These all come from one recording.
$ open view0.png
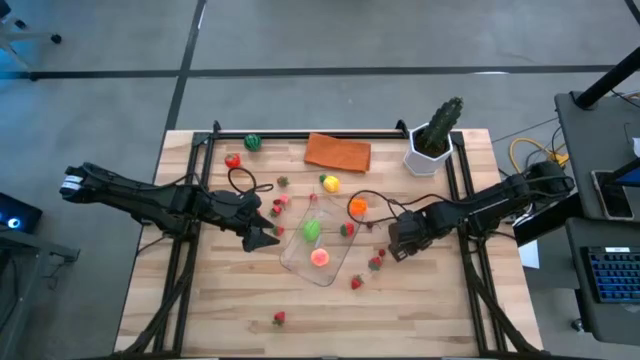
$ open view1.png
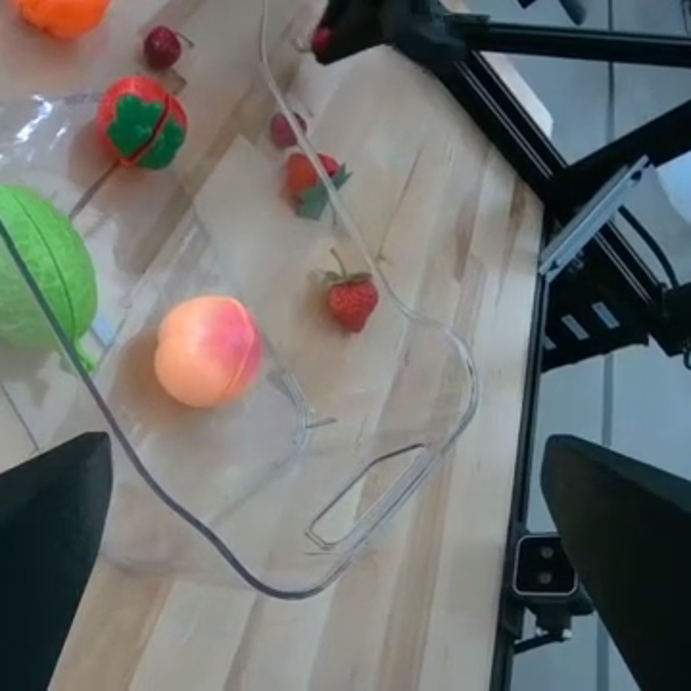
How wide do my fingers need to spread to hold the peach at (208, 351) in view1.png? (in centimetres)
5.2cm.
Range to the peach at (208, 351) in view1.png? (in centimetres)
28.5cm.
